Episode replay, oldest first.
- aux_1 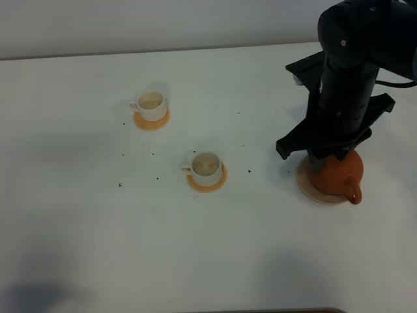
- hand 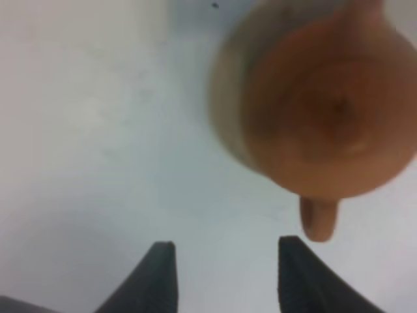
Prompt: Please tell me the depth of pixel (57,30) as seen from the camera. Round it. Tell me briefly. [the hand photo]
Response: Around 21 cm.

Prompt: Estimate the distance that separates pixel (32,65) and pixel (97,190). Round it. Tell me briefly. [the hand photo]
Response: About 8 cm, straight-line.

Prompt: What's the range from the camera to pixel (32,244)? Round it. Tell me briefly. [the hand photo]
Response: Roughly 26 cm from the viewpoint.

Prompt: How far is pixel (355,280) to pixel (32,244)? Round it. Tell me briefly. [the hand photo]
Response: About 22 cm apart.

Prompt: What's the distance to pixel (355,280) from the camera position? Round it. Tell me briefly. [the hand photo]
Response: 28 cm, roughly.

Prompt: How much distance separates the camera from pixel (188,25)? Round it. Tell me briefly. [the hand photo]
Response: 21 cm from the camera.

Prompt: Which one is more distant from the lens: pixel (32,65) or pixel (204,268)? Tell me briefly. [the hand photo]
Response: Pixel (204,268) is the farther one.

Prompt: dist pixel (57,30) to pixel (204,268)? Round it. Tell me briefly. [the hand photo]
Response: Roughly 17 cm.

